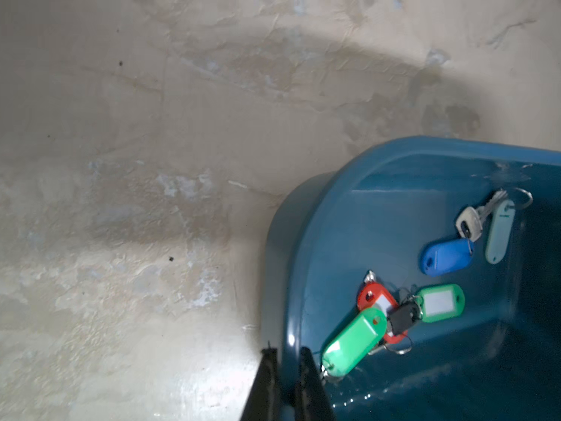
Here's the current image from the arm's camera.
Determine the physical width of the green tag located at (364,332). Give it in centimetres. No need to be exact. 2 centimetres.
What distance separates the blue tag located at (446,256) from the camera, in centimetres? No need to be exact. 19 centimetres.
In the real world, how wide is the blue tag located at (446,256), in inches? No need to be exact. 1 inch.
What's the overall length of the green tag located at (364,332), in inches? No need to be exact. 2 inches.
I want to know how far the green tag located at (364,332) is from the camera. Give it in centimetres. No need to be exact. 17 centimetres.
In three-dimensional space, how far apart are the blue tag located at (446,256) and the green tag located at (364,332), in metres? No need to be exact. 0.09 metres.
